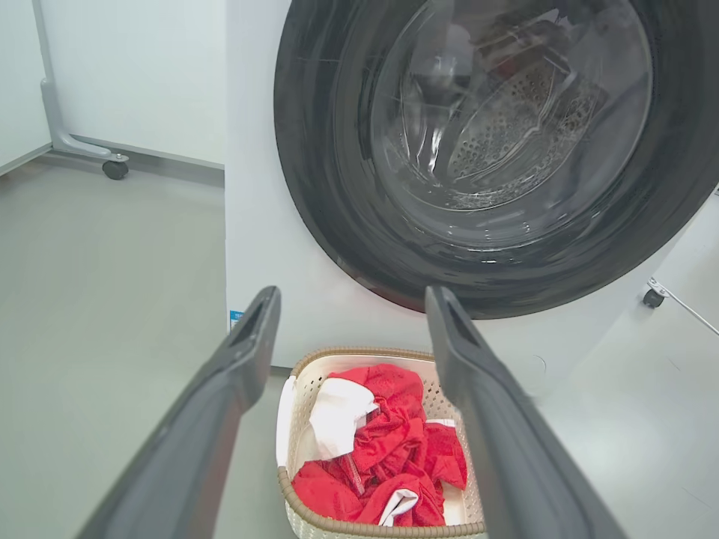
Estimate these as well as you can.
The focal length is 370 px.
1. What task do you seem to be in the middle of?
Handling laundry
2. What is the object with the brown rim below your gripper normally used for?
Holding or carrying things
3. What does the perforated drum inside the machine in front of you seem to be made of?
It seems to be made of shiny metal.
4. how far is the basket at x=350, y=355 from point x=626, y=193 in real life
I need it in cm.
41.3 centimeters
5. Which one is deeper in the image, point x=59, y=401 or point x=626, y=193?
point x=59, y=401
